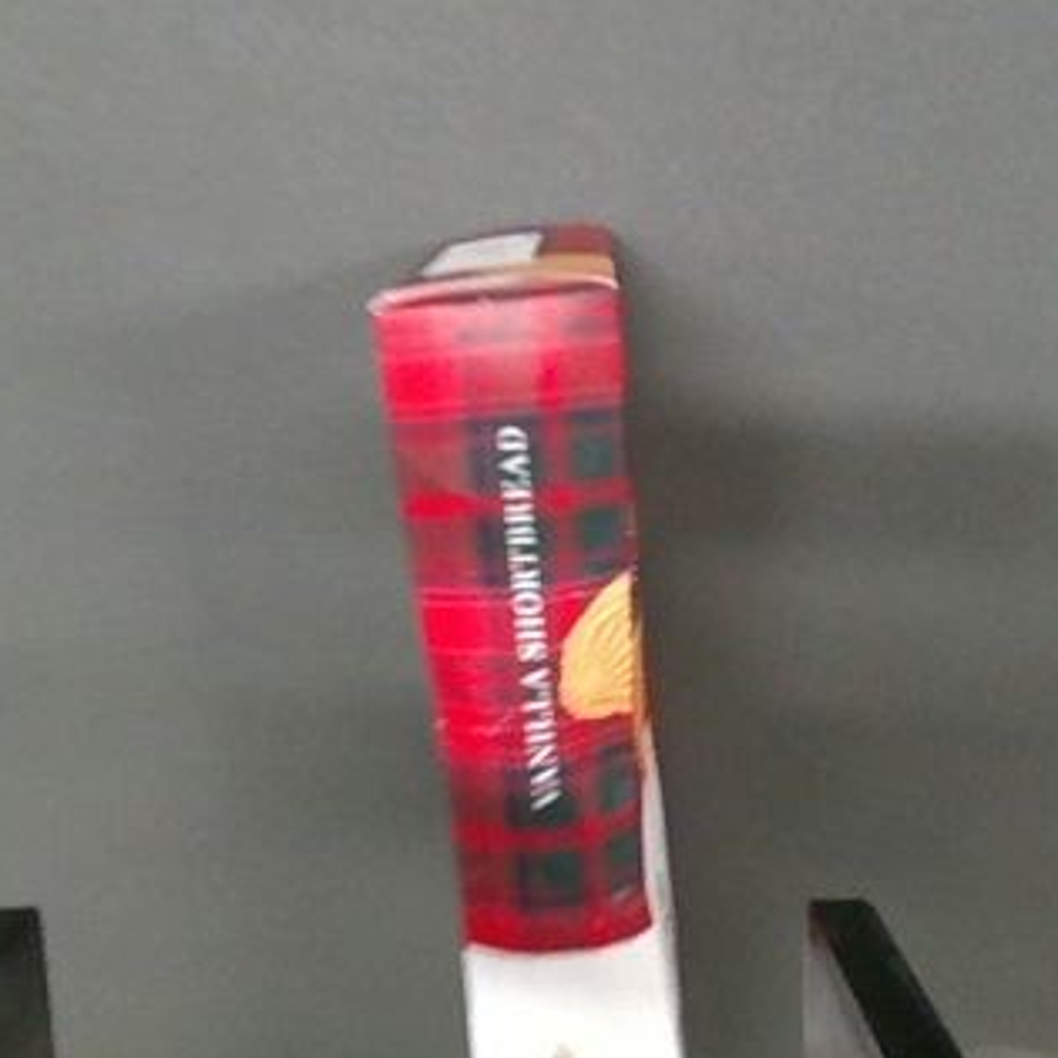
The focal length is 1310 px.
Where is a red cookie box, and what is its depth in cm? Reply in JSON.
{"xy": [539, 683], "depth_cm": 23.3}
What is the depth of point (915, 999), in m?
0.12
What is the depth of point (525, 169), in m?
0.31
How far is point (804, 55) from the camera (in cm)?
29.9
